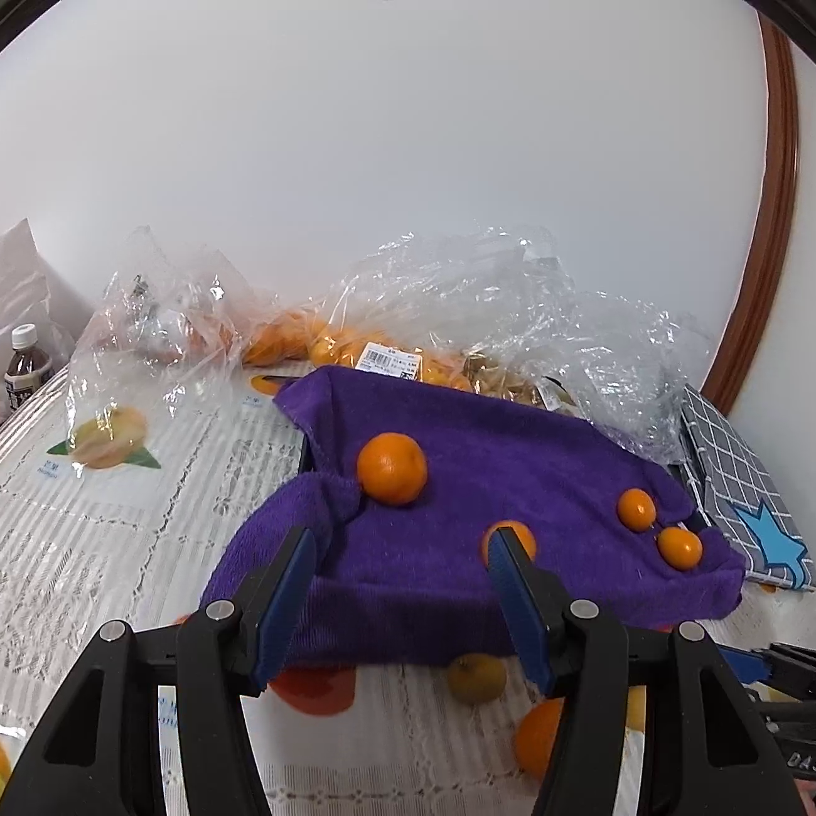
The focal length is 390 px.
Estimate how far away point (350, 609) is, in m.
0.136
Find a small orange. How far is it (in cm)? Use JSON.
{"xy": [392, 469], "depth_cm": 21.4}
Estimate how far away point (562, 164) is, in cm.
37.6
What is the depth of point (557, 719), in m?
0.112
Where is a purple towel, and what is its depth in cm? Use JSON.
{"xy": [416, 613], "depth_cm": 14.3}
